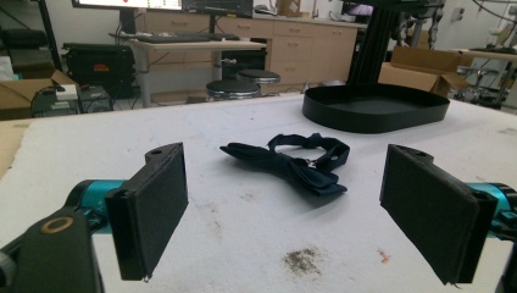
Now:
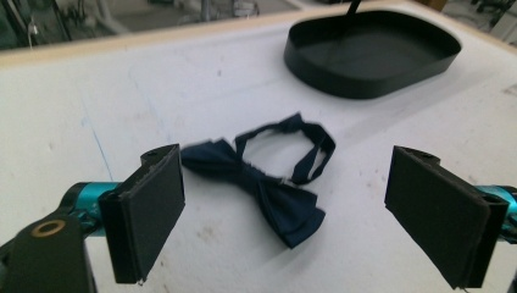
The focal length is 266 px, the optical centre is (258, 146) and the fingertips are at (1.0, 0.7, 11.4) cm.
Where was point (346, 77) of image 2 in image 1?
[354, 113]
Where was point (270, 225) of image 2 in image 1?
[301, 185]
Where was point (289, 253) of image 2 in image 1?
[319, 210]
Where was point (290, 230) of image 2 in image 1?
[319, 186]
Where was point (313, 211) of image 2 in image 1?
[336, 182]
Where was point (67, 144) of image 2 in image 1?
[140, 149]
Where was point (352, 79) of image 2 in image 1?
[359, 113]
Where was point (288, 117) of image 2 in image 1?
[309, 136]
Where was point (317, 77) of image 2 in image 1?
[329, 117]
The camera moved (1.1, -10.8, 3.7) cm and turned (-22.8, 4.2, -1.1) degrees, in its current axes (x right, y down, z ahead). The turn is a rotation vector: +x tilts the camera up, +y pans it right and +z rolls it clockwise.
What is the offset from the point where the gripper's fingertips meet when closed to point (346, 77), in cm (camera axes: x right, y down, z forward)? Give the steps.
Match in image 1: (354, 113)
Lens distortion: small
Without the rotation = (354, 113) rotated by (22.8, -4.2, 1.1) degrees = (346, -2)
Disparity in y = -2 - 77 = -79 px
Pixels from centre = -2 - 146 = -148 px
Depth = (focal length × move down - pixels from centre × move ahead) / disparity = (266 × (-10.8) - (-148) × 3.7) / (-79) = (-2872.8 - (-547.6)) / (-79) = -2325.2 / (-79) = 29.4 cm
Right of the camera = (x - centre x) × depth / focal length = (346 - 258) × 29.4 / 266 = 9.7 cm
Down from the camera = (y - centre y) × depth / focal length = (77 - 146) × 29.4 / 266 = -7.6 cm
From the fingertips = (right, down, depth) - fingertips = (9.7, -7.6, 29.4) - (1.0, 0.7, 11.4) = (8.7, -8.3, 18.0) cm
Between the fingers? no
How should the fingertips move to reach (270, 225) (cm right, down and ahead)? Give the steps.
Match in image 1: (301, 185)
Lens distortion: small
Without the rotation = (301, 185) rotated by (22.8, -4.2, 1.1) degrees = (282, 78)
Disparity in y = 78 - 225 = -147 px
Pixels from centre = 78 - 146 = -68 px
Depth = (focal length × move down - pixels from centre × move ahead) / disparity = (266 × (-10.8) - (-68) × 3.7) / (-147) = (-2872.8 - (-251.6)) / (-147) = -2621.2 / (-147) = 17.8 cm
Right of the camera = (x - centre x) × depth / focal length = (270 - 258) × 17.8 / 266 = 0.8 cm
Down from the camera = (y - centre y) × depth / focal length = (225 - 146) × 17.8 / 266 = 5.3 cm
From the fingertips = (right, down, depth) - fingertips = (0.8, 5.3, 17.8) - (1.0, 0.7, 11.4) = (-0.2, 4.6, 6.4) cm
Between the fingers? no
